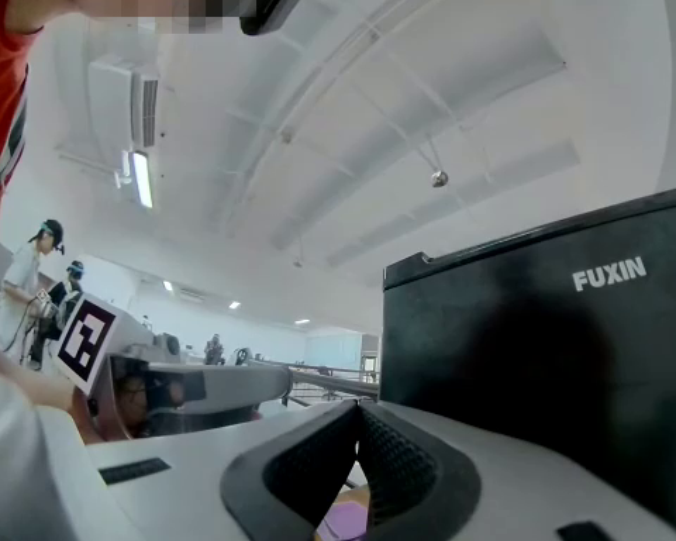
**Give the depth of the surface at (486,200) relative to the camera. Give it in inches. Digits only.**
115.6

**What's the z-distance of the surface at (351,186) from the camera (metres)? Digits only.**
3.182

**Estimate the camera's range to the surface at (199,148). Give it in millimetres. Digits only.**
2592

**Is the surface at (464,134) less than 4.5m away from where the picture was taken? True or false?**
true

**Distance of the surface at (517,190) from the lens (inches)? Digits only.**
102.0

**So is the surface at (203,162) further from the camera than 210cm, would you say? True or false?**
true

